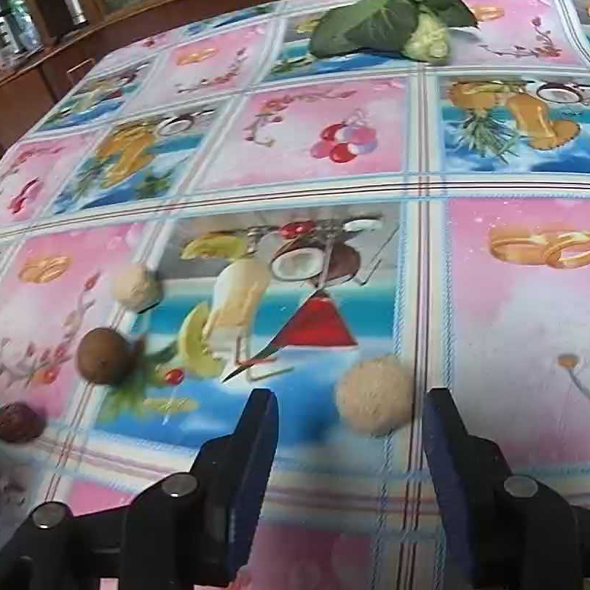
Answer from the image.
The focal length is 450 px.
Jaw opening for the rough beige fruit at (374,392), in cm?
2.4 centimeters
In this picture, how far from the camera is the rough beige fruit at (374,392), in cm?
13.6 centimeters
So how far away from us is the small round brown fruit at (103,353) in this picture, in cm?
16.5 centimeters
